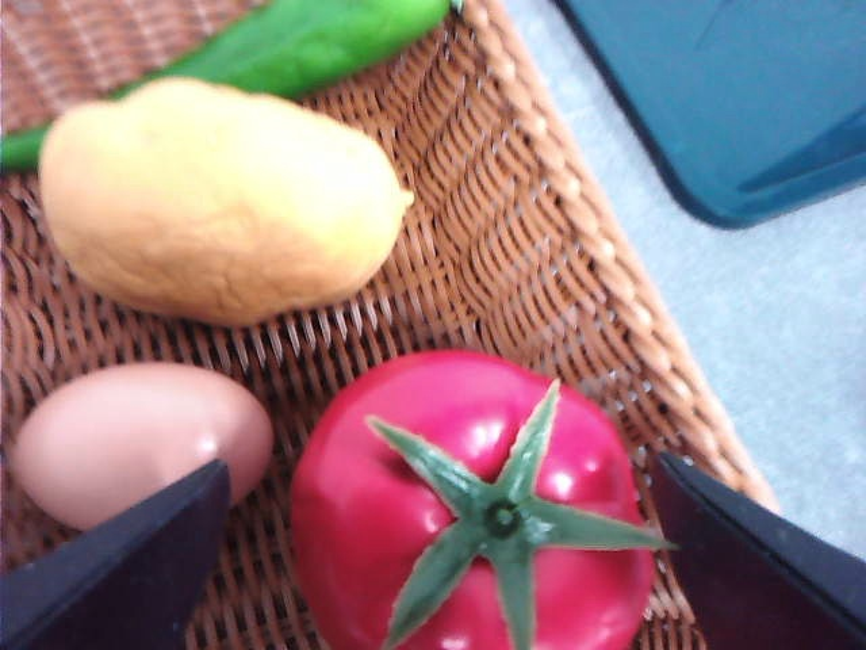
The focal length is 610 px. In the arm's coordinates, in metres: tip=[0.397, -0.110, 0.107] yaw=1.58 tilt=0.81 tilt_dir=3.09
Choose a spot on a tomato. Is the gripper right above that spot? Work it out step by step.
Tomato: pixel (467, 508)
Going straight down, the gripper lands at: (448, 473)
Error right in the image ≈ 0.003 m
Error up in the image ≈ -0.008 m
Image right, in the arm's axes = (cos(yaw), sin(yaw)) = (cos(1.58), sin(1.58)) = (-0.009, 1.000)
Image up, in the arm's axes = (-sin(yaw), cos(yaw)) = (-1.000, -0.009)
Move = error right * image right + error up * image up = 0.003 * (-0.009, 1.000) + (-0.008) * (-1.000, -0.009) = (0.008, 0.003) m
Target = tip + move = (0.397, -0.110) + (0.008, 0.003) = (0.405, -0.107) m
Length of the move = sqrt(0.008^2 + 0.003^2) = 0.009 m
Lined up (within 0.02 m)? 0.009 < 0.02, so yes
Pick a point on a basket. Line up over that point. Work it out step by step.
Basket: pixel (541, 259)
Going straight down, the gripper lands at: (448, 473)
Error right in the image ≈ 0.031 m
Error up in the image ≈ 0.069 m
Image right, in the arm's axes = (cos(yaw), sin(yaw)) = (cos(1.58), sin(1.58)) = (-0.009, 1.000)
Image up, in the arm's axes = (-sin(yaw), cos(yaw)) = (-1.000, -0.009)
Move = error right * image right + error up * image up = 0.031 * (-0.009, 1.000) + 0.069 * (-1.000, -0.009) = (-0.069, 0.030) m
Target = tip + move = (0.397, -0.110) + (-0.069, 0.030) = (0.328, -0.080) m
Length of the move = sqrt((-0.069)^2 + 0.030^2) = 0.075 m
Lined up to begin with (within 0.02 m)? 0.075 >= 0.02, so no
